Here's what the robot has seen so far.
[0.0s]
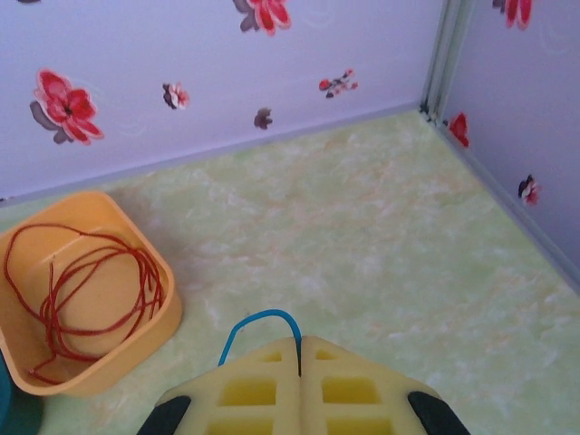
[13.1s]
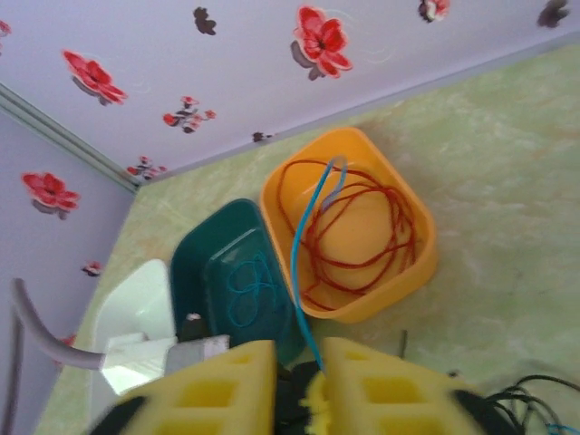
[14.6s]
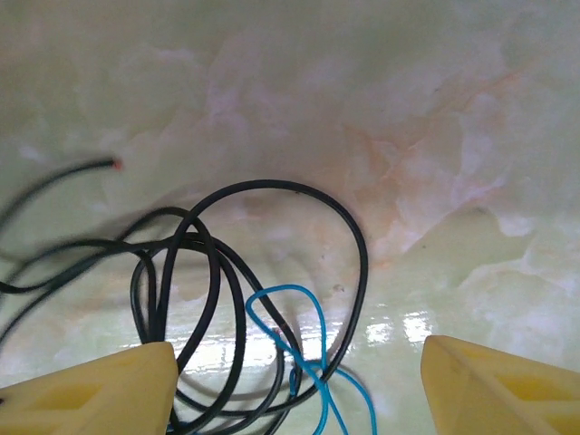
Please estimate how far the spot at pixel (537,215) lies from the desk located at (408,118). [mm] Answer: 62
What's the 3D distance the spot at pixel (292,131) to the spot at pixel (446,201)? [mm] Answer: 64
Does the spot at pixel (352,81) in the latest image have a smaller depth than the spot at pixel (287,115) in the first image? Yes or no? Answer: yes
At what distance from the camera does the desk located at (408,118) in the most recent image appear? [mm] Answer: 129
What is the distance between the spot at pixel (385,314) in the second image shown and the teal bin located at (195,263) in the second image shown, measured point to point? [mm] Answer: 303
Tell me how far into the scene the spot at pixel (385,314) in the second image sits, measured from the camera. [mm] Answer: 381
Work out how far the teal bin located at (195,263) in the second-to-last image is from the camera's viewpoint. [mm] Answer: 546
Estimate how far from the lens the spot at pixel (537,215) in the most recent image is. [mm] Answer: 133
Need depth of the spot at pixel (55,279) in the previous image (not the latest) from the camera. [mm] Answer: 735
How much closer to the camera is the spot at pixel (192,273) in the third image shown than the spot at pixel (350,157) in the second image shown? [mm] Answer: 349
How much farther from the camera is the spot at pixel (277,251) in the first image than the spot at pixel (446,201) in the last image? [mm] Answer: 322
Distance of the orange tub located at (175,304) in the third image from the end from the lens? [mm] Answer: 369
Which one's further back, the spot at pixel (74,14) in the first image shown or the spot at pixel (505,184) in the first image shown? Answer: spot at pixel (505,184) in the first image shown
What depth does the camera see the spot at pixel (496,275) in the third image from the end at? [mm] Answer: 407
